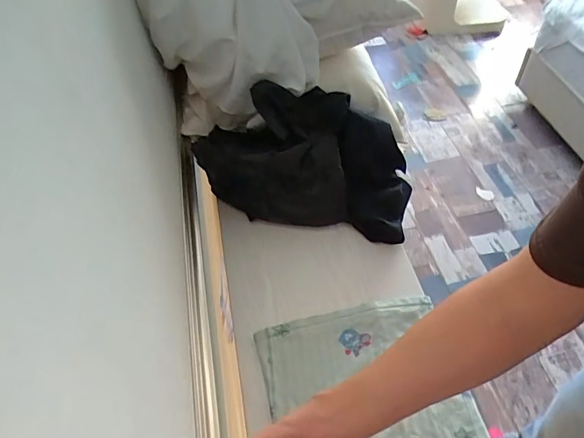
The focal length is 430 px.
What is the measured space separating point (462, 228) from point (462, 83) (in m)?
0.765

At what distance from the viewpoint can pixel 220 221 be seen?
72.6 cm

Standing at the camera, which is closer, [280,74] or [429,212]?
[280,74]

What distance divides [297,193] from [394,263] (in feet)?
0.627

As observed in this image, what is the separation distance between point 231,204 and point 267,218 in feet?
0.211

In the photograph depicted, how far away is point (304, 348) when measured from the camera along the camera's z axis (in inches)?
23.53

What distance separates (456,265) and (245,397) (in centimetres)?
110.1

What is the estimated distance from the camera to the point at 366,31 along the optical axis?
69.1 cm

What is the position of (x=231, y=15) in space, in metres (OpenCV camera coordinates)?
(-0.080, -0.269, 0.576)

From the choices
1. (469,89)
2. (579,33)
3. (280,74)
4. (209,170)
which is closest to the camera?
(280,74)

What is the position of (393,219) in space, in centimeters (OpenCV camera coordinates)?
(16.8, 0.1, 70.7)

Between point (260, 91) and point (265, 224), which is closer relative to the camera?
point (260, 91)

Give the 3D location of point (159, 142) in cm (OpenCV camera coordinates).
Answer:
(-18.8, -10.9, 62.7)

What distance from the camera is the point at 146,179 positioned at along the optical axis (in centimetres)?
64.5

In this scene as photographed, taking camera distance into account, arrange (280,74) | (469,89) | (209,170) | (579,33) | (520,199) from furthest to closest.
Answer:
(469,89) → (520,199) → (579,33) → (209,170) → (280,74)

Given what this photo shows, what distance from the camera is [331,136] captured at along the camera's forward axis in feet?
2.255

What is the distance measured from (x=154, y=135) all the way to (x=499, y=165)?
1506 millimetres

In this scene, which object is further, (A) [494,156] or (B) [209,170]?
(A) [494,156]

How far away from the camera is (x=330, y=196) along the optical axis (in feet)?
2.240

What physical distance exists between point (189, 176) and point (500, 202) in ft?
4.500

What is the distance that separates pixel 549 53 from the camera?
5.160 ft

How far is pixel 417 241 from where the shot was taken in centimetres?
152.4

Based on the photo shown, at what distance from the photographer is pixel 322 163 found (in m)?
0.676
